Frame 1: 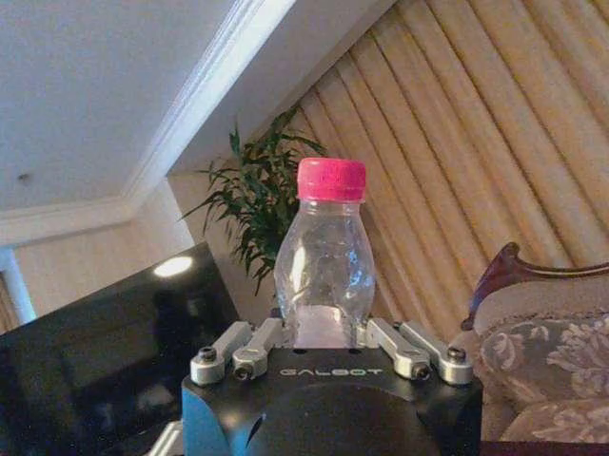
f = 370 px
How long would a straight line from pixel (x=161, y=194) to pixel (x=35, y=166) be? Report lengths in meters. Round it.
0.8

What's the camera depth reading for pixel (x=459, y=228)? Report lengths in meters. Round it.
2.2

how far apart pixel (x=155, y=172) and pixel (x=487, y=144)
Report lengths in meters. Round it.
2.3

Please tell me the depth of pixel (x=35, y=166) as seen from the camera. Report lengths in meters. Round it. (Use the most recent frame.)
2.3

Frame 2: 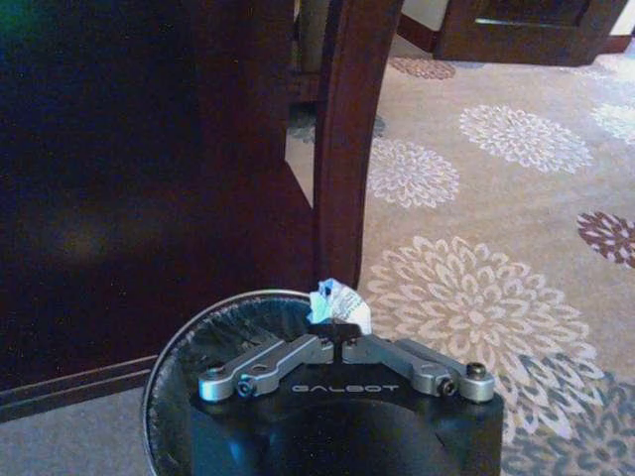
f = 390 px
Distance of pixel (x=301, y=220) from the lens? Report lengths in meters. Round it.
0.8

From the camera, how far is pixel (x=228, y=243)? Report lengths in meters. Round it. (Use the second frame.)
0.7

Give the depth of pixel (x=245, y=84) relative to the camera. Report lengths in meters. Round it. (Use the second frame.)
0.8

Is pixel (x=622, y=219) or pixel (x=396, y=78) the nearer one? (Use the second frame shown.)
pixel (x=622, y=219)

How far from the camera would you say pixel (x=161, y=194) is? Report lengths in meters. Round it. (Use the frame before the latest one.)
2.9

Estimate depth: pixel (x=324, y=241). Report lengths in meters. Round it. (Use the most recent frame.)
0.5

